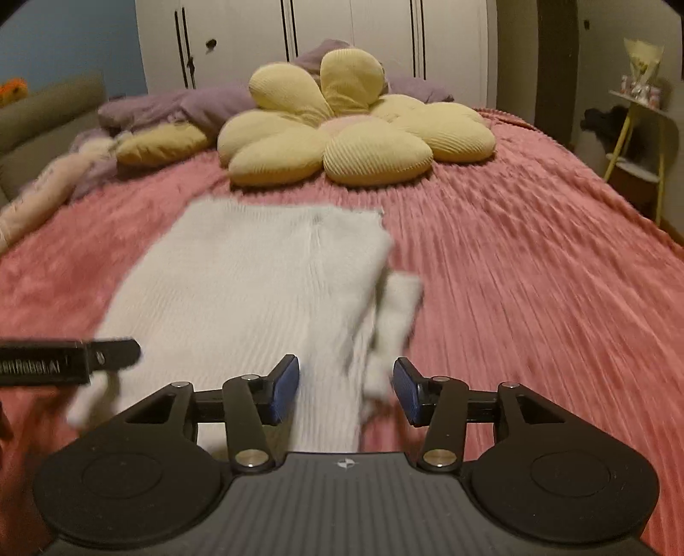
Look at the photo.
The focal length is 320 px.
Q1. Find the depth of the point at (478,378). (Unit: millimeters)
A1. 181 mm

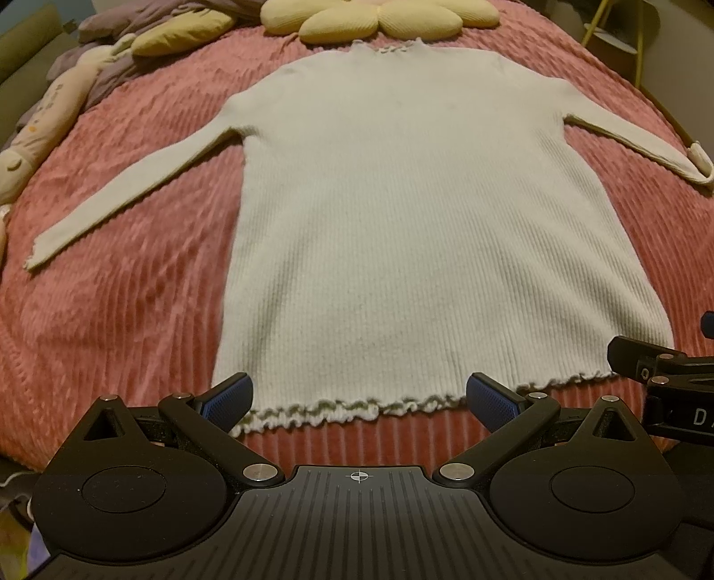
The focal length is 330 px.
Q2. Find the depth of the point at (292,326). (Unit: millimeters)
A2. 246 mm

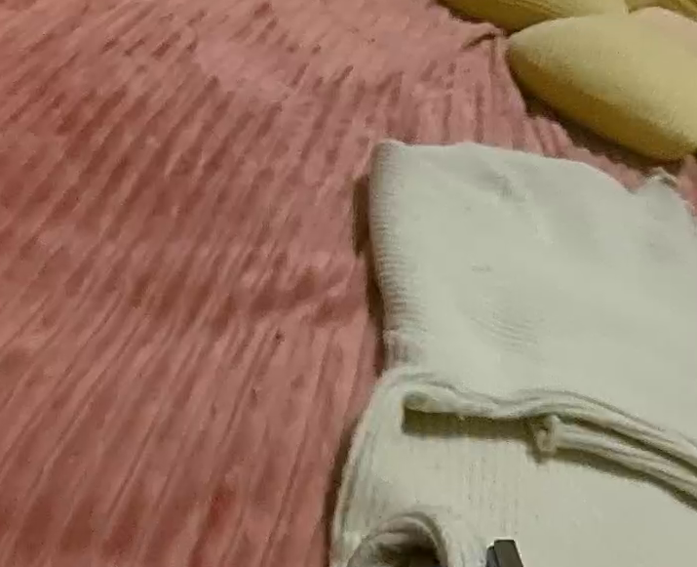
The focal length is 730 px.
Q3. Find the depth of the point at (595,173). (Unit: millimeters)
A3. 399 mm

